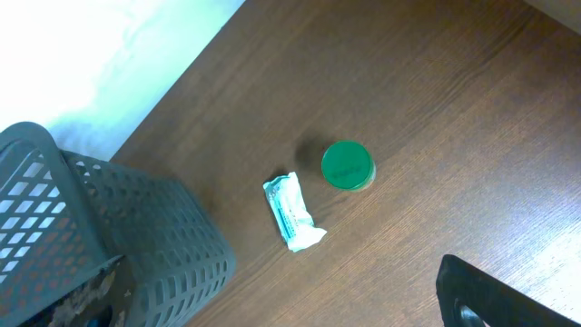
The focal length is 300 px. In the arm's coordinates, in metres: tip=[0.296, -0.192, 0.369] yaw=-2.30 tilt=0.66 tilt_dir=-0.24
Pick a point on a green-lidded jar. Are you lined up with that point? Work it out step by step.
Green-lidded jar: at (348, 164)
Where the gripper would land if lowered straight down: (374, 221)
Gap right in the image: about -0.026 m
Gap up in the image: about 0.076 m
Image right, in the arm's axes = (cos(yaw), sin(yaw)) = (cos(-2.30), sin(-2.30)) = (-0.666, -0.746)
Image up, in the arm's axes = (-sin(yaw), cos(yaw)) = (0.746, -0.666)
Move = gap right * image right + gap up * image up = -0.026 * (-0.666, -0.746) + 0.076 * (0.746, -0.666) = (0.074, -0.031) m
Goal = tip + move = (0.296, -0.192) + (0.074, -0.031) = (0.370, -0.223) m
Distance to move = sqrt(0.074^2 + (-0.031)^2) = 0.080 m
Lined up (within 0.02 m)? 0.080 >= 0.02, so no
